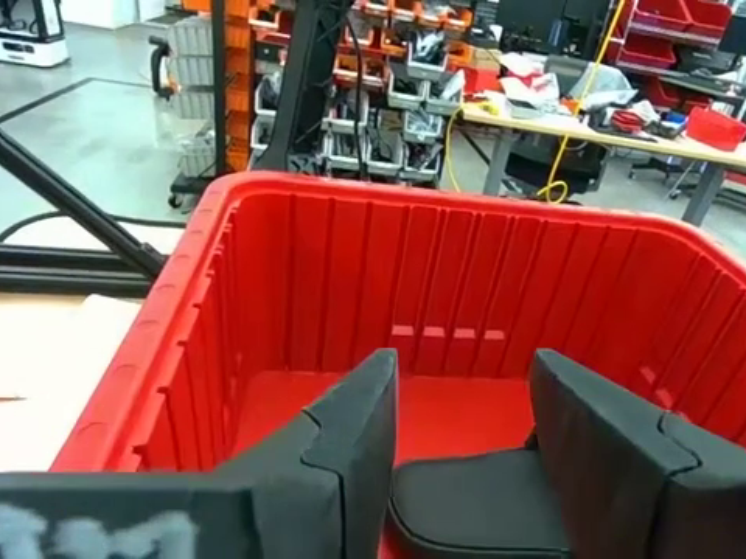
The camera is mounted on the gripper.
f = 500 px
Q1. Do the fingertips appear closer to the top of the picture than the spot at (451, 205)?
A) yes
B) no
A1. B) no

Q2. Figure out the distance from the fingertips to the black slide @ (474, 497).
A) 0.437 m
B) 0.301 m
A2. B) 0.301 m

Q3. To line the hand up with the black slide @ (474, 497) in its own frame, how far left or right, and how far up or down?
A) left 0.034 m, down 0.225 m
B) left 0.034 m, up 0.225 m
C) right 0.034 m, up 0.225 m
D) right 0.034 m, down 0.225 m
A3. D) right 0.034 m, down 0.225 m

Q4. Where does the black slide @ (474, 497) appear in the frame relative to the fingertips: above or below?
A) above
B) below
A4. B) below

